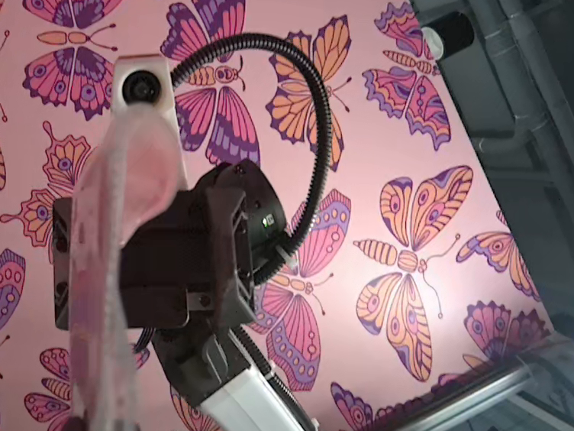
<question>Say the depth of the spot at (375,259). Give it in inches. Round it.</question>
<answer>37 in</answer>
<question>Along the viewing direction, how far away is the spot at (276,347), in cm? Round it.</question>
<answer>89 cm</answer>
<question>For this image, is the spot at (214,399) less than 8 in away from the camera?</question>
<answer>no</answer>
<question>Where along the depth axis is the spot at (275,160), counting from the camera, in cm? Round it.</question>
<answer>86 cm</answer>
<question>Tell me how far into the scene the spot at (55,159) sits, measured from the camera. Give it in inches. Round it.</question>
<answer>28 in</answer>
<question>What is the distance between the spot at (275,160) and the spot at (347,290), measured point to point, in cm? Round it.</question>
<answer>23 cm</answer>
